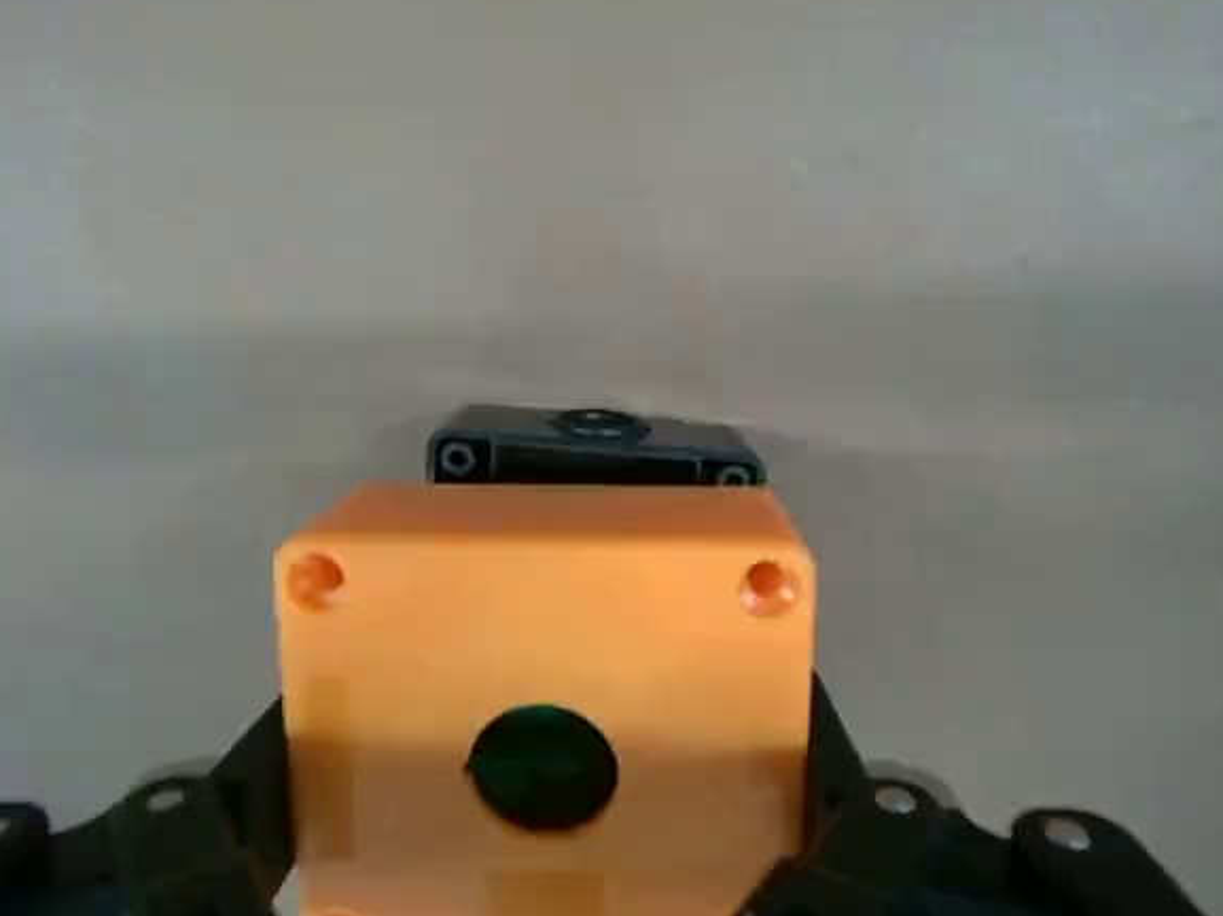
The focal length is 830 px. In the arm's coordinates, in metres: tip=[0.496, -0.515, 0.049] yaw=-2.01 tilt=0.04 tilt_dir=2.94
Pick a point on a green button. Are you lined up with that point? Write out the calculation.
Green button: pixel (539, 768)
Where the gripper would land: (564, 689)
Error right in the image ≈ -0.002 m
Error up in the image ≈ 0.008 m, after correcting for the viewing angle (in raw pixels, the point is below the landing spot)
Image right, in the arm's axes = (cos(yaw), sin(yaw)) = (cos(-2.01), sin(-2.01)) = (-0.425, -0.905)
Image up, in the arm's axes = (-sin(yaw), cos(yaw)) = (0.905, -0.425)
Move = error right * image right + error up * image up = -0.002 * (-0.425, -0.905) + 0.008 * (0.905, -0.425) = (0.008, -0.002) m
Target = tip + move = (0.496, -0.515) + (0.008, -0.002) = (0.504, -0.517) m
Distance to move = sqrt(0.008^2 + (-0.002)^2) = 0.008 m
Lined up (within 0.02 m)? 0.008 < 0.02, so yes
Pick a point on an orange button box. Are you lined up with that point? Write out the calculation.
Orange button box: pixel (539, 601)
Where the gripper would land: (564, 689)
Error right in the image ≈ -0.001 m
Error up in the image ≈ 0.033 m
Image right, in the arm's axes = (cos(yaw), sin(yaw)) = (cos(-2.01), sin(-2.01)) = (-0.425, -0.905)
Image up, in the arm's axes = (-sin(yaw), cos(yaw)) = (0.905, -0.425)
Move = error right * image right + error up * image up = -0.001 * (-0.425, -0.905) + 0.033 * (0.905, -0.425) = (0.030, -0.013) m
Target = tip + move = (0.496, -0.515) + (0.030, -0.013) = (0.526, -0.528) m
Distance to move = sqrt(0.030^2 + (-0.013)^2) = 0.033 m
Lined up (within 0.02 m)? 0.033 >= 0.02, so no
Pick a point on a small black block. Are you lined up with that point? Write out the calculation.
Small black block: pixel (594, 452)
Where the gripper would land: (564, 689)
Error right in the image ≈ 0.006 m
Error up in the image ≈ 0.042 m
Image right, in the arm's axes = (cos(yaw), sin(yaw)) = (cos(-2.01), sin(-2.01)) = (-0.425, -0.905)
Image up, in the arm's axes = (-sin(yaw), cos(yaw)) = (0.905, -0.425)
Move = error right * image right + error up * image up = 0.006 * (-0.425, -0.905) + 0.042 * (0.905, -0.425) = (0.035, -0.023) m
Target = tip + move = (0.496, -0.515) + (0.035, -0.023) = (0.531, -0.538) m
Distance to move = sqrt(0.035^2 + (-0.023)^2) = 0.042 m
Lined up (within 0.02 m)? 0.042 >= 0.02, so no
